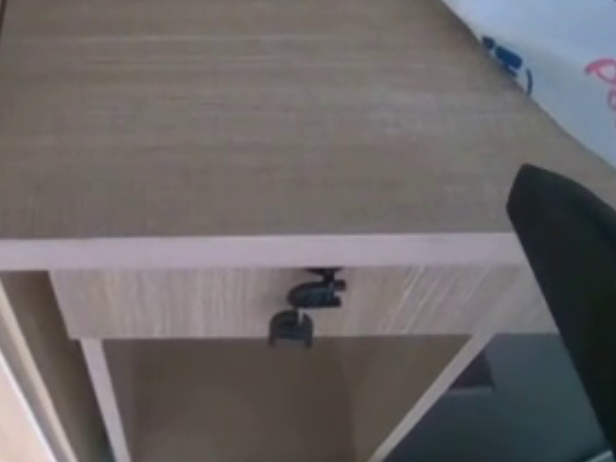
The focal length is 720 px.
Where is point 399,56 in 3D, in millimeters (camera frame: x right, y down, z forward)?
(48, -95, 415)

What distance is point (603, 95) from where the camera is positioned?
0.367 meters

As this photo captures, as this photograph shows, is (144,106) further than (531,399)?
No

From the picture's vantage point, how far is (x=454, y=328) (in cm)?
49.1

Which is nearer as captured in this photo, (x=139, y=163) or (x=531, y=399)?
(x=139, y=163)

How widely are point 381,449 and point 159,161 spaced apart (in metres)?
0.532

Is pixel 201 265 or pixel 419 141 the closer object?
pixel 201 265

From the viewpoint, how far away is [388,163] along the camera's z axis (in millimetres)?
372

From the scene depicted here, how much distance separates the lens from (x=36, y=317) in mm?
479

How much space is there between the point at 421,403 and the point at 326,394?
271mm

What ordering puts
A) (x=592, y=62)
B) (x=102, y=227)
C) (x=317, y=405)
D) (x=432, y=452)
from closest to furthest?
(x=102, y=227)
(x=592, y=62)
(x=317, y=405)
(x=432, y=452)

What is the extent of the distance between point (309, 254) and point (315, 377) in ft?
1.995

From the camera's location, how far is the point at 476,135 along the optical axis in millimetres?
391

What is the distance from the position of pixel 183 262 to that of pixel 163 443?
0.574 metres

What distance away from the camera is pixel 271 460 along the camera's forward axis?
86.8 centimetres

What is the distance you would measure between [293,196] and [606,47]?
15.1cm

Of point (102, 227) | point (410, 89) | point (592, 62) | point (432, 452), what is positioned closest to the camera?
point (102, 227)

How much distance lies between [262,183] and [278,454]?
1.949 feet

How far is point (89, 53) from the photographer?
15.10 inches

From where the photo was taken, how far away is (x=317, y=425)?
0.902 meters

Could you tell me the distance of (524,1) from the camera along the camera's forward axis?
14.18 inches

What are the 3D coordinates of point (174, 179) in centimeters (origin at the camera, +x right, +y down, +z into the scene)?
(-6.4, -2.5, 34.7)

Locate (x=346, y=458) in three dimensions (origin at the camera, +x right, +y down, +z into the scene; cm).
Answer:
(4.2, 27.1, 88.7)
